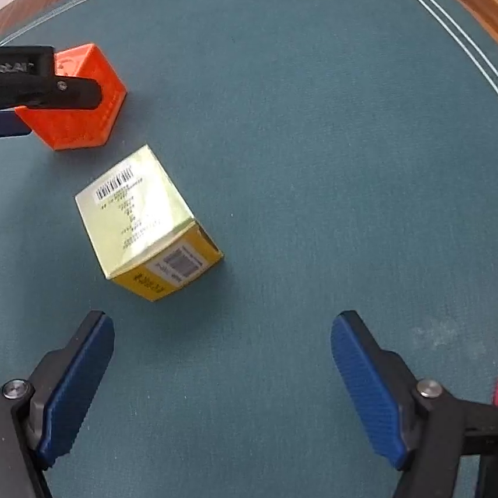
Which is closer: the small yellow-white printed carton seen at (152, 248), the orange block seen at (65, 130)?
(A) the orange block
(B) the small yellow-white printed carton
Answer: B
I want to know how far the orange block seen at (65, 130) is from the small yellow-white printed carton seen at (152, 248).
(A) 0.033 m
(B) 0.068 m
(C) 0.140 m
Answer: C
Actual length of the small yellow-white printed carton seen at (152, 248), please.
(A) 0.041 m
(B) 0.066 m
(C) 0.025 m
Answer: B
